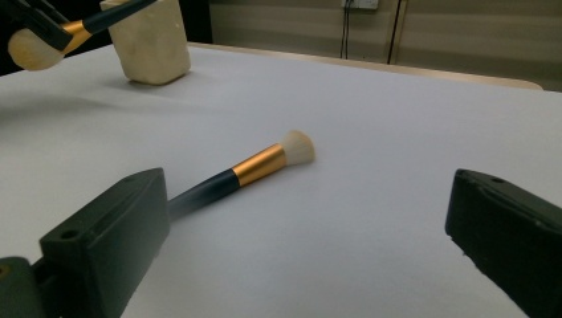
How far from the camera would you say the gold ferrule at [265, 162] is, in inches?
9.3in

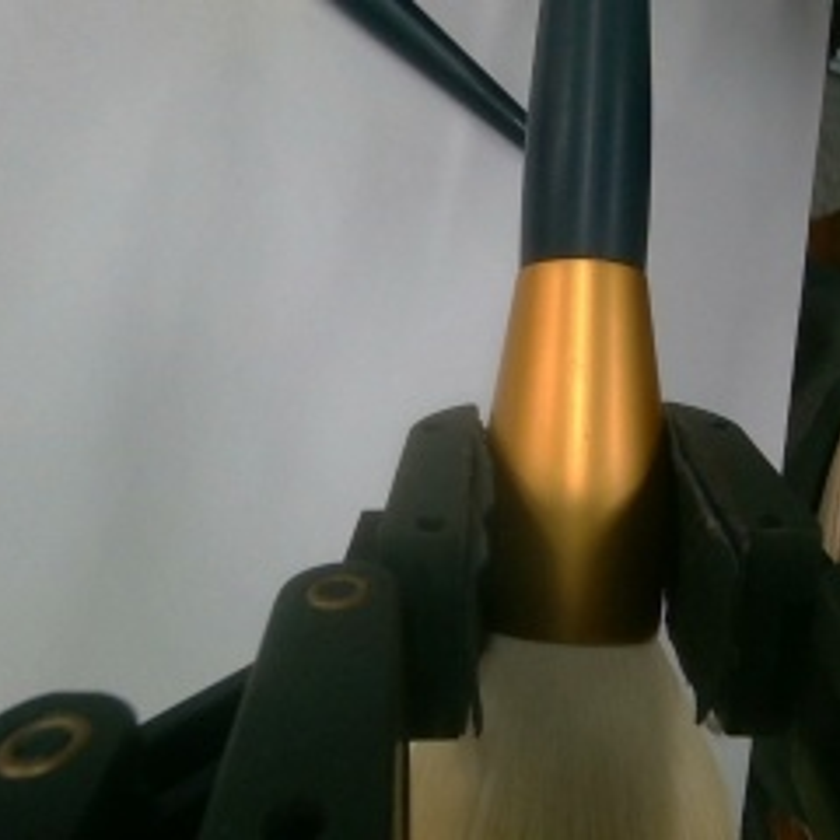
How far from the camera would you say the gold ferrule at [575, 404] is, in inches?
3.0in

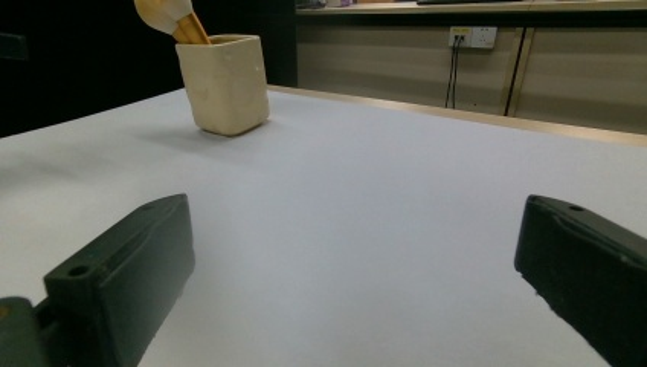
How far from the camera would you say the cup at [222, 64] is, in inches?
14.5in

